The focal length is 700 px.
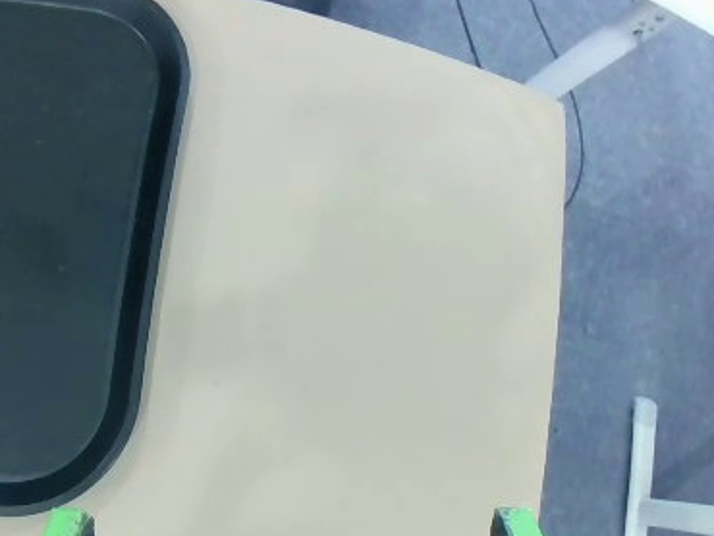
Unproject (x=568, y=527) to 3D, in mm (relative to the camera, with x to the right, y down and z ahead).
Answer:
(420, 496, 1252)

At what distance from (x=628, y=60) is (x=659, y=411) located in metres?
0.83

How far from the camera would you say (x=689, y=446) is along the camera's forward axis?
139.9cm

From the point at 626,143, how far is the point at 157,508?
1.45 metres

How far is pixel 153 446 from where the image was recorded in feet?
1.00

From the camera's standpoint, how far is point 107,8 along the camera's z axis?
13.13 inches

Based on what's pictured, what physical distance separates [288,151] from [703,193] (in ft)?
4.90

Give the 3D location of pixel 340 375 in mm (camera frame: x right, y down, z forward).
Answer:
(-8, 53, 341)

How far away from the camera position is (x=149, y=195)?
0.32m

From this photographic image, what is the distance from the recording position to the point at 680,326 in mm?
1447

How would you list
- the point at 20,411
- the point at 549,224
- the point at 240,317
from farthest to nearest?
the point at 549,224, the point at 240,317, the point at 20,411

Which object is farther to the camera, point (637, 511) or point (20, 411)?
point (637, 511)

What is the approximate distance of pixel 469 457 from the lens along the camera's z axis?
35.7cm

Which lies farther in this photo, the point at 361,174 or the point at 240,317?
the point at 361,174

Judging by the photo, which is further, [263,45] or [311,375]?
[263,45]

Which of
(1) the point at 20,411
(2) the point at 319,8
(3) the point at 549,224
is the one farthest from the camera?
(2) the point at 319,8

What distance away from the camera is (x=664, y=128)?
1555 millimetres

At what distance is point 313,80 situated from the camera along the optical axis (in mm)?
369

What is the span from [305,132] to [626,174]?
4.211 ft

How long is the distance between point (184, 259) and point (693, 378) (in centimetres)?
141.4

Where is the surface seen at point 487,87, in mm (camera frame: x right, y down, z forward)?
(79, -110, 409)

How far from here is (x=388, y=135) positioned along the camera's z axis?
37.8 cm

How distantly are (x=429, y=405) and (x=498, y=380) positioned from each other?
45mm
